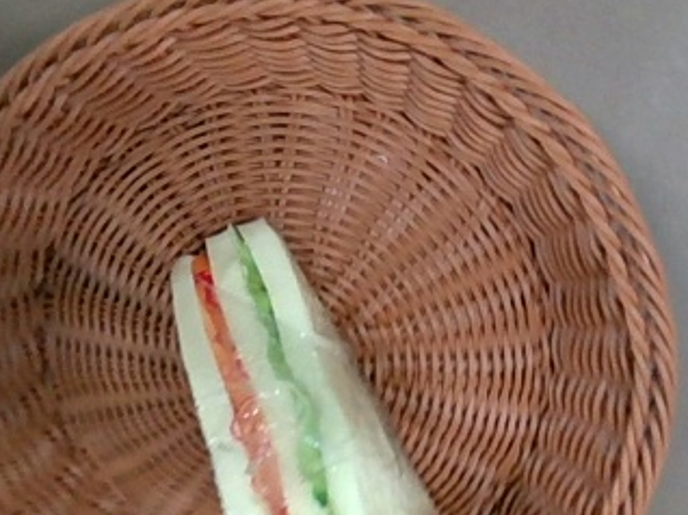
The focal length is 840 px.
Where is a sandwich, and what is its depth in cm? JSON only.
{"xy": [325, 500], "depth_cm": 26.5}
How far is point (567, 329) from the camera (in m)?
0.330
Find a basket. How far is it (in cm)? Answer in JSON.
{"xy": [451, 204], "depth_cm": 33.0}
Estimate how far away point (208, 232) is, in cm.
34.0
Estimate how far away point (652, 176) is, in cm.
33.5
